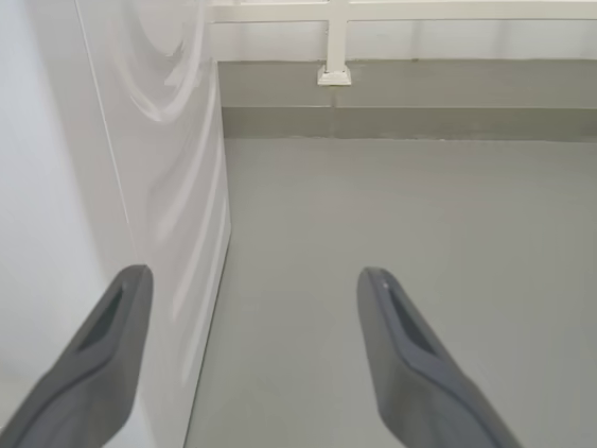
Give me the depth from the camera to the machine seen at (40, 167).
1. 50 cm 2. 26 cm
2
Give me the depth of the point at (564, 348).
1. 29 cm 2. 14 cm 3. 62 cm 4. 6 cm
3
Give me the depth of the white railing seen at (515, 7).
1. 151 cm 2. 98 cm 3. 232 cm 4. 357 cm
2
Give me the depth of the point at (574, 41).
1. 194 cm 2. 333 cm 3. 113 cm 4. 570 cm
3
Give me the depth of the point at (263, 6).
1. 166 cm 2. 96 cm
2
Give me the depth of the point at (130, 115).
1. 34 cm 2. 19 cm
1
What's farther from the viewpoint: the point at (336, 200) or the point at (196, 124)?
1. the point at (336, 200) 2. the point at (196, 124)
1
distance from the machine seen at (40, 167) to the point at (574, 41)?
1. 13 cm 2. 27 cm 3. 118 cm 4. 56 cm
3
